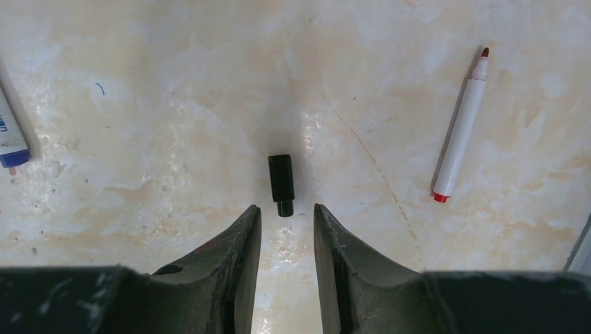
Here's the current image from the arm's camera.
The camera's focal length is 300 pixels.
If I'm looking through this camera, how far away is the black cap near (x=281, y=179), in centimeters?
16.2 cm from the camera.

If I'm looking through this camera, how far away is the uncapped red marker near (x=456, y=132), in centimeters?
17.0 cm from the camera.

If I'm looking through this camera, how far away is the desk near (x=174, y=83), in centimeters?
15.1 cm from the camera.

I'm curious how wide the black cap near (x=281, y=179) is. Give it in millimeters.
Close to 12 mm.

